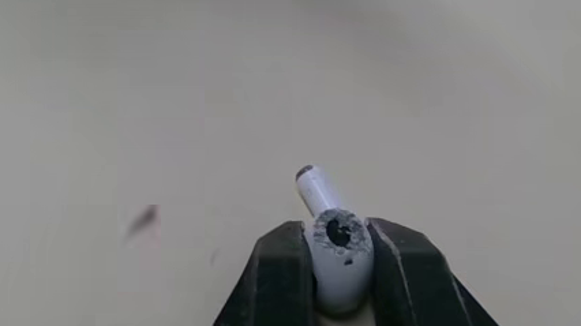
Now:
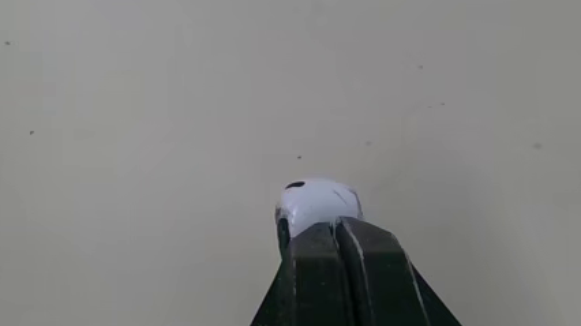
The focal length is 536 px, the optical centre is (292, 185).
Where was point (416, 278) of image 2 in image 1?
on the gripper
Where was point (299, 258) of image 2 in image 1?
on the gripper
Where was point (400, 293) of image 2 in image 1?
on the gripper
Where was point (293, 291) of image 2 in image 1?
on the gripper
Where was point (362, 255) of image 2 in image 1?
on the gripper
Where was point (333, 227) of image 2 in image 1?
on the gripper
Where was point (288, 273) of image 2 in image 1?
on the gripper
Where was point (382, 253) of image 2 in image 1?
on the gripper
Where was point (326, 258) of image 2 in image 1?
on the gripper
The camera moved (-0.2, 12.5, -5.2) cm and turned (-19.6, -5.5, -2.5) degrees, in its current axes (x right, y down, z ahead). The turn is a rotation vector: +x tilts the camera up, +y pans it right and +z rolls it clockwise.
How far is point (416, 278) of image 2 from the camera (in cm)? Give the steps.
Same point in image 1: it moves with the camera, so can't triangulate
Depth ≈ 7.3 cm
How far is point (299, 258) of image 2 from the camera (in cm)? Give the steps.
Same point in image 1: it moves with the camera, so can't triangulate
Depth ≈ 7.6 cm
